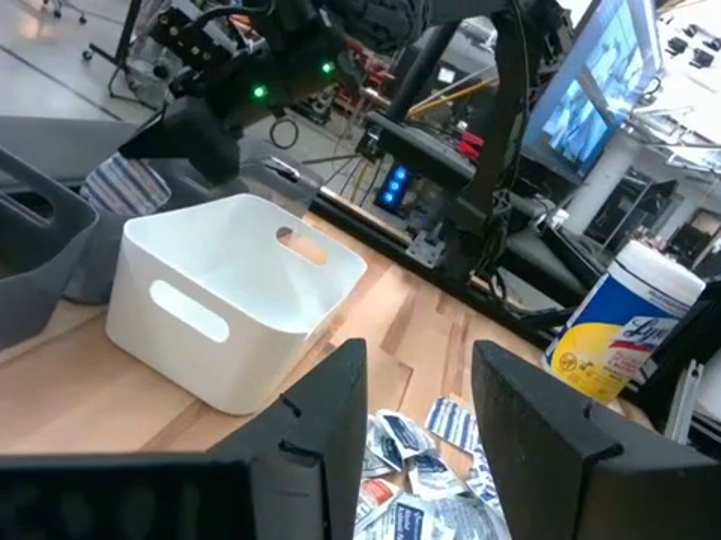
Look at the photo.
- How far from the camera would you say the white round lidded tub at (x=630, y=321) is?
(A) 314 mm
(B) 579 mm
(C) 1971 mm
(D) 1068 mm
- B
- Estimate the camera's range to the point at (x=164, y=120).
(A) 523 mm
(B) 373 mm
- B
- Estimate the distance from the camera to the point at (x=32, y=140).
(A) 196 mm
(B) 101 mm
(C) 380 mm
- C
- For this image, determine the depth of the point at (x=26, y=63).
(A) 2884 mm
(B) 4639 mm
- A
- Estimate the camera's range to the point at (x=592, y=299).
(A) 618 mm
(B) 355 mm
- A
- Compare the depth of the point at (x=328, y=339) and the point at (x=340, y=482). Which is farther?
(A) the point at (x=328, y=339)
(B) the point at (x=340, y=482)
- A
